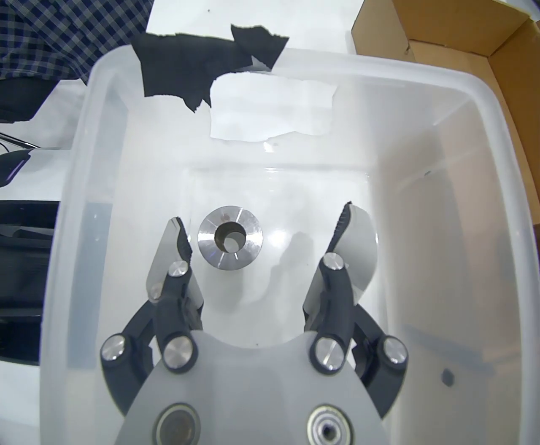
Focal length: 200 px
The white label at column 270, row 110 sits 12 cm from the camera.
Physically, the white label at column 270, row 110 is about 7 cm in length.
